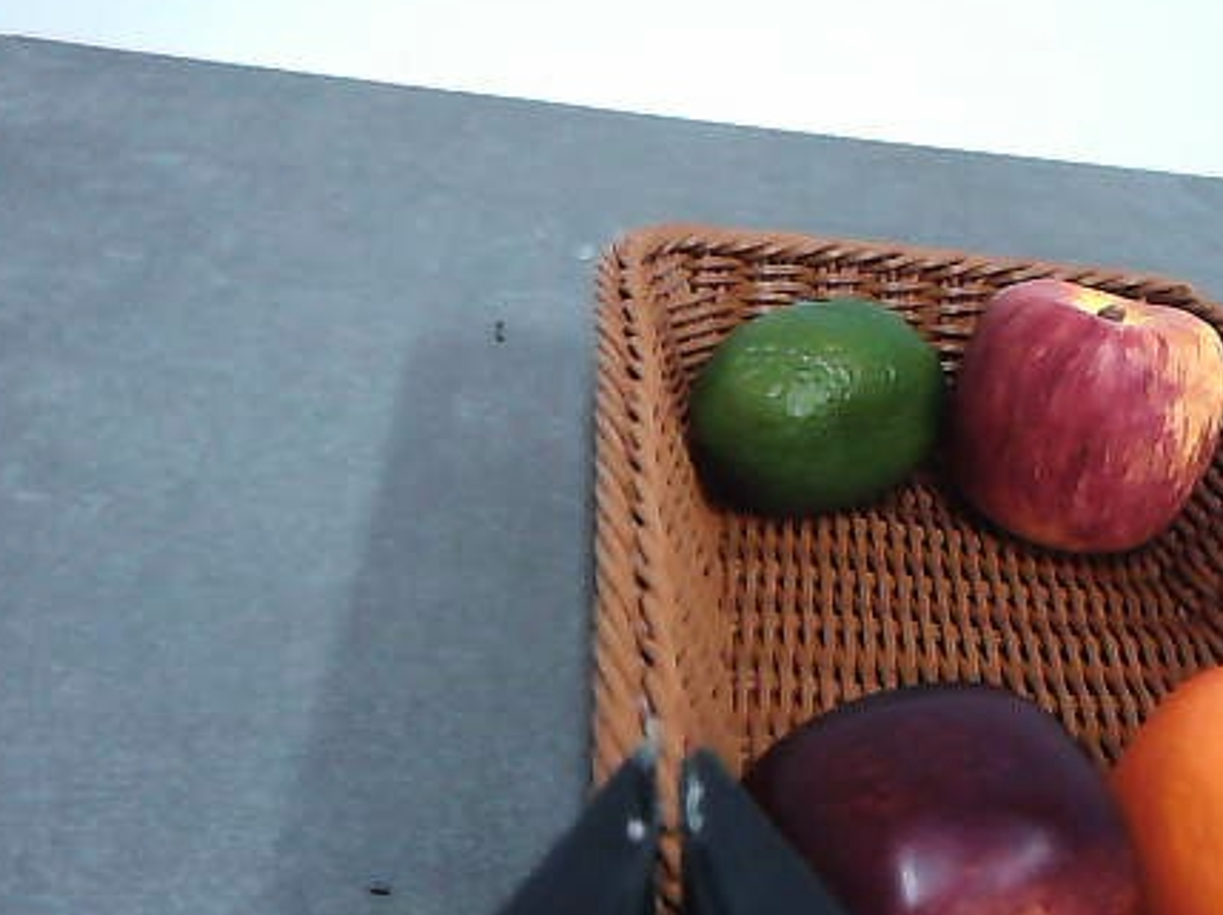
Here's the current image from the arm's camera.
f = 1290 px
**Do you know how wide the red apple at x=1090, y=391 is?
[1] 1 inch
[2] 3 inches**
2

